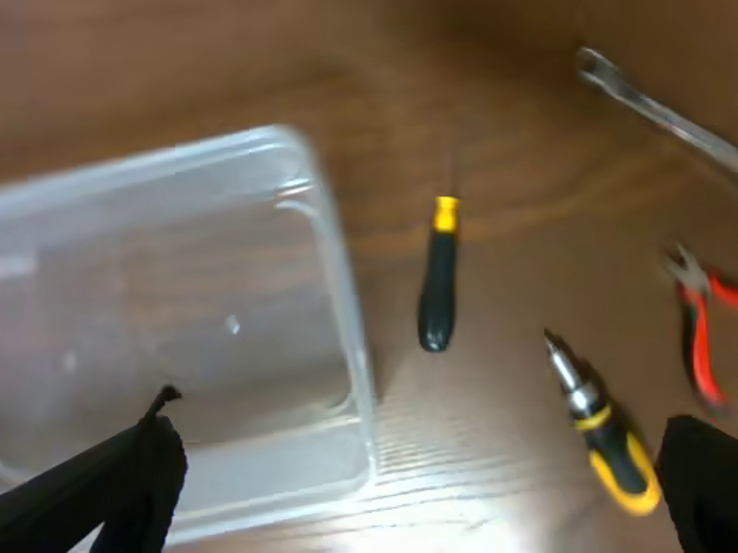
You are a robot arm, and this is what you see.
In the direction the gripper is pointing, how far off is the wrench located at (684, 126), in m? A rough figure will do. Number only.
0.26
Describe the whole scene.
An empty-looking clear plastic container sits on the left of a brown wood-grained surface. To its right are two black and yellow screwdrivers, red-handled pliers or cutters, and a silver wrench. The dark tips of a gripper reach in at the bottom corners, and light reflects off the surface near the bottom.
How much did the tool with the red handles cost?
The photo can't tell me its price.
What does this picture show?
It shows a clear plastic bin and several hand tools on a brown wooden surface, with dark gripper fingers at the lower edges.
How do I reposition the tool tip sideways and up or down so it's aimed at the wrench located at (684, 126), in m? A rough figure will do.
right: 0.17, up: 0.03
